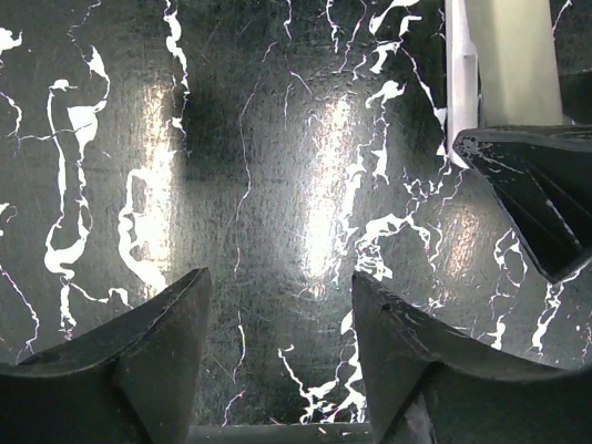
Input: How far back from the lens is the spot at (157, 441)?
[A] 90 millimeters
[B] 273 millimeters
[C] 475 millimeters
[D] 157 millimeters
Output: [A] 90 millimeters
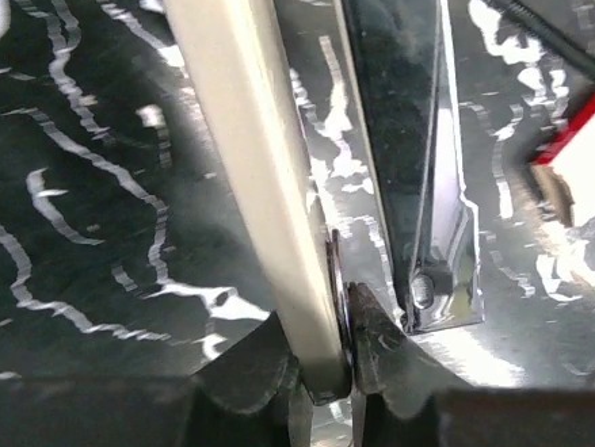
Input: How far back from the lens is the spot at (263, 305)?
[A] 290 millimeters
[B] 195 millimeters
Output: [B] 195 millimeters
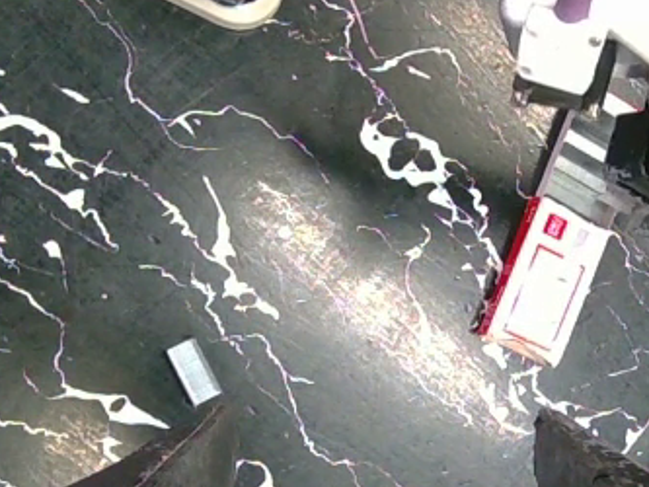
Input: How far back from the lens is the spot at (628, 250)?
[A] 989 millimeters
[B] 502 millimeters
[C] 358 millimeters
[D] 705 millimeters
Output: [C] 358 millimeters
